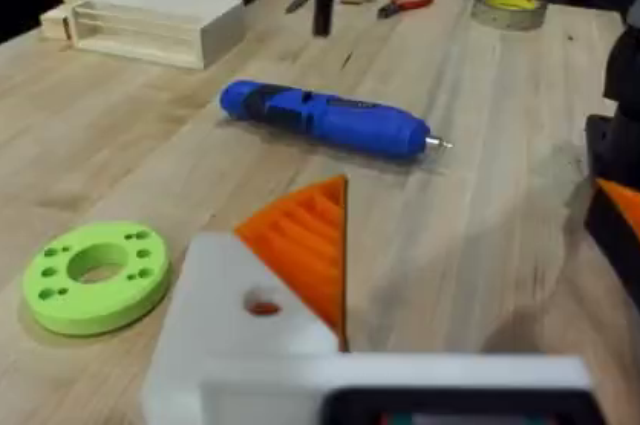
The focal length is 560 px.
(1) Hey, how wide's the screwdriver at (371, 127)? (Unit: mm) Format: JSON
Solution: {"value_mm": 42}
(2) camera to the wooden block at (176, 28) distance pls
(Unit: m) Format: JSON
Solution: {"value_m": 0.645}
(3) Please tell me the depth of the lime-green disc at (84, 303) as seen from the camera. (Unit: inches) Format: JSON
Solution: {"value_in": 13.1}
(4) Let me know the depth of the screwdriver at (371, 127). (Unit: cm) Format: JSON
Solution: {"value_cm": 48.6}
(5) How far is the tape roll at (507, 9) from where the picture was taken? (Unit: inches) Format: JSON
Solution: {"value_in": 31.2}
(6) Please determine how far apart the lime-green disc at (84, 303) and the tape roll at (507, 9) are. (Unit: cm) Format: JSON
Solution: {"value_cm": 67.4}
